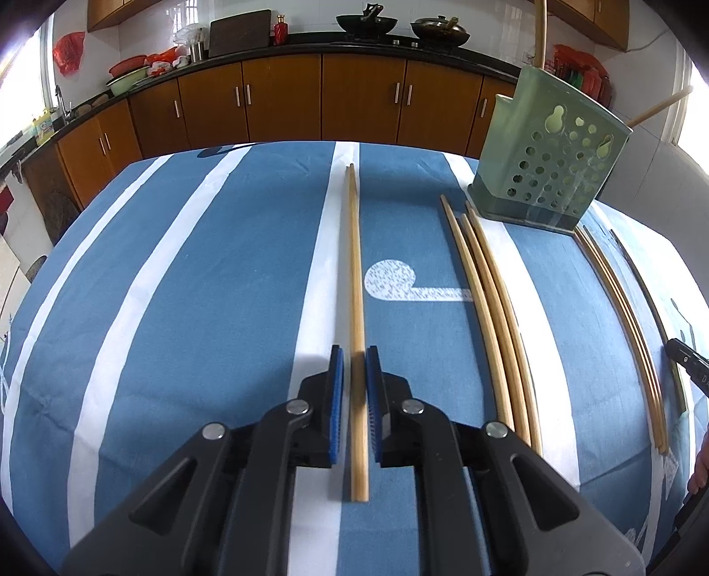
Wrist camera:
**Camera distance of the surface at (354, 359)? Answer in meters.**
Approximately 0.127 m

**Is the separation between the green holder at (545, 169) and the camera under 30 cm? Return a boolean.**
True

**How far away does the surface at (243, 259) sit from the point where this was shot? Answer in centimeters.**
Approximately 17.0 cm

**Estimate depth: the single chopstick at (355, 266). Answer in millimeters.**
Approximately 167 mm

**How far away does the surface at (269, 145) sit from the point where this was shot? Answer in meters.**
Approximately 0.290 m

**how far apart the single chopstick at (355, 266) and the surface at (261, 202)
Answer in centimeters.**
Approximately 10.8 cm

